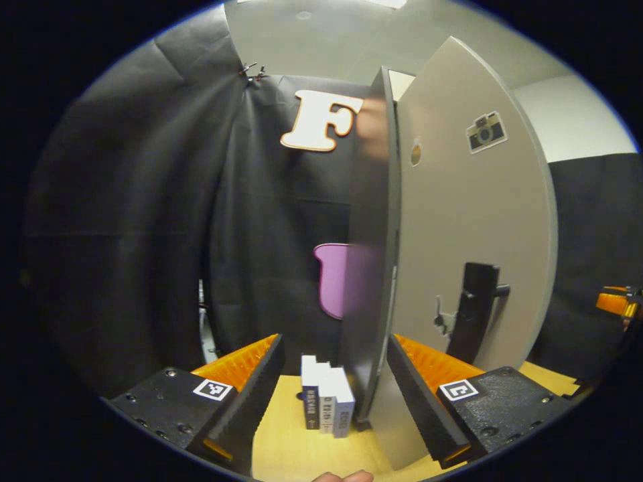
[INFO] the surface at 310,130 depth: 58.4 cm
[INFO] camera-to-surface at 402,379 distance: 8.8 cm
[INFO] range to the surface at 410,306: 25.0 cm
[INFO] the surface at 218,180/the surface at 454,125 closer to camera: the surface at 454,125
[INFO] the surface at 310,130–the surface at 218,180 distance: 32.1 cm
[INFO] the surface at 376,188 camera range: 36.6 cm
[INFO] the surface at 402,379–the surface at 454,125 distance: 25.0 cm
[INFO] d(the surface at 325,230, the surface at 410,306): 41.5 cm
